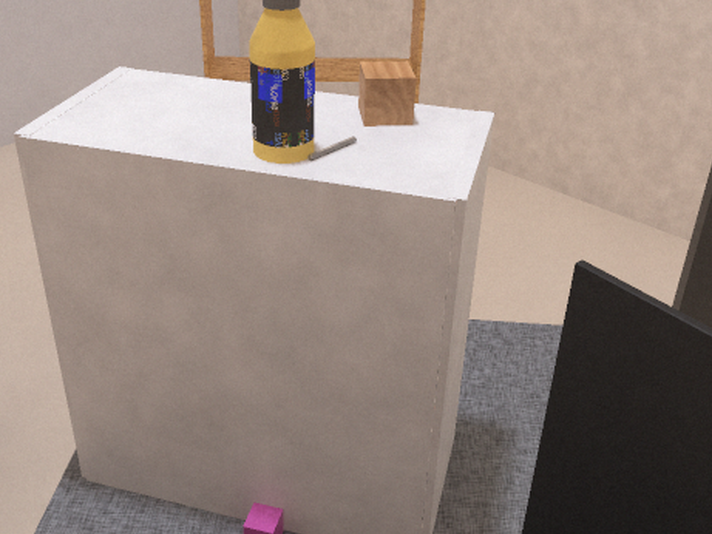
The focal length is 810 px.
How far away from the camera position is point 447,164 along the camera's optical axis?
69.4 cm

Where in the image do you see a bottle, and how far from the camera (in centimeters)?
[283,79], 64.5 centimeters

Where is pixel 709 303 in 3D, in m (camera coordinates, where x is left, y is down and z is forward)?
(-0.866, 0.088, 2.016)

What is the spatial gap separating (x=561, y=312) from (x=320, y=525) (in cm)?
203.2

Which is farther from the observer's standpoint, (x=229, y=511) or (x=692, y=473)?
(x=229, y=511)

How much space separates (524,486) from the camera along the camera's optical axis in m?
0.97

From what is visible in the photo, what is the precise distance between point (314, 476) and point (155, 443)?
18.0cm

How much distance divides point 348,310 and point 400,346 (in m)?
0.06

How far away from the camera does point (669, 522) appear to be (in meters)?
0.62

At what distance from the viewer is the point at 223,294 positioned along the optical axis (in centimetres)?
75.0

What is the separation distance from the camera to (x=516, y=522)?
92.6cm

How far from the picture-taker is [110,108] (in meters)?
0.78

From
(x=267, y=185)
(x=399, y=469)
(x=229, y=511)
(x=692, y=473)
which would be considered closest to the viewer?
(x=692, y=473)

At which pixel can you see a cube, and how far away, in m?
(263,528), 0.864 m

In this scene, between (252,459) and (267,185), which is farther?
(252,459)

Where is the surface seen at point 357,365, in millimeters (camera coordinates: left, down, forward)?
(-1, 90, 753)

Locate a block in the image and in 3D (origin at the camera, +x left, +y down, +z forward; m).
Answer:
(386, 93), at (-0.028, -0.160, 0.742)

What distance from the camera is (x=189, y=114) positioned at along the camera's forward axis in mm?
769

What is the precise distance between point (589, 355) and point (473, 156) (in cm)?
19.7

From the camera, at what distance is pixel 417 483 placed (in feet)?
2.67
